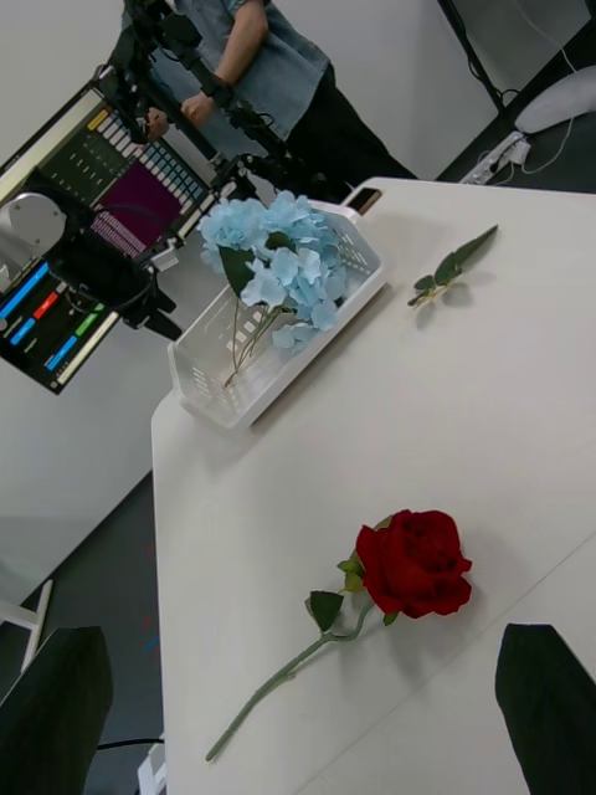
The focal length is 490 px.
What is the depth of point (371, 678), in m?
0.380
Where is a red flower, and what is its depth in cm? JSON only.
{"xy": [412, 564], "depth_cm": 33.6}
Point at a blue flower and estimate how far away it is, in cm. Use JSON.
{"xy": [267, 288], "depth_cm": 65.0}
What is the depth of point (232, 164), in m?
1.111
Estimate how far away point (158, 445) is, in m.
0.994
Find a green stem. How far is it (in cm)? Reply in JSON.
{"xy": [282, 675], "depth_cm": 44.0}
